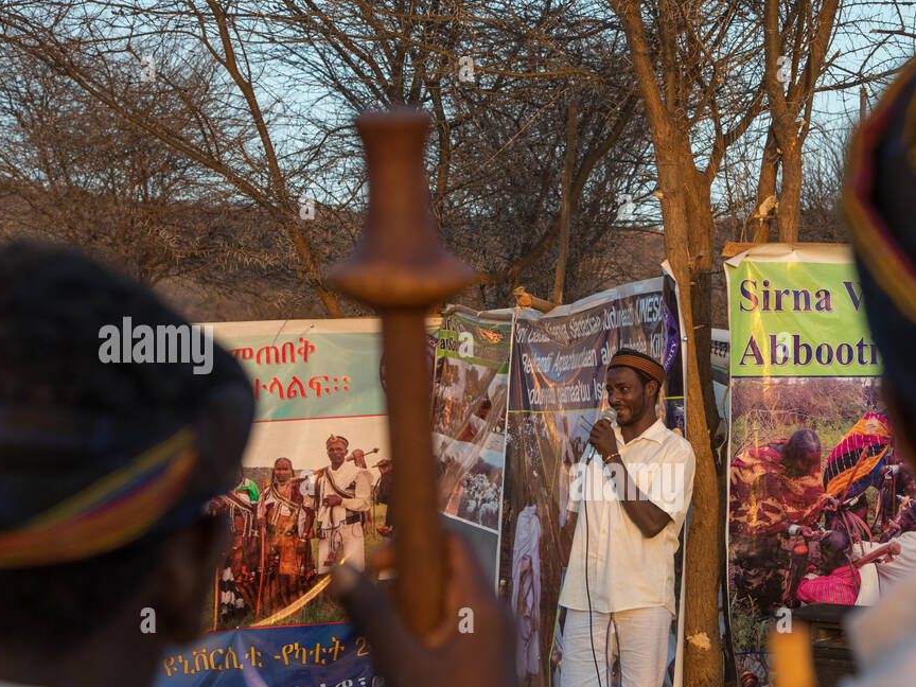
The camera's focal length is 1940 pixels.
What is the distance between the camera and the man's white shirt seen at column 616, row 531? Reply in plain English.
Relative to the camera, the man's white shirt seen at column 616, row 531 sits at a depth of 398 cm.
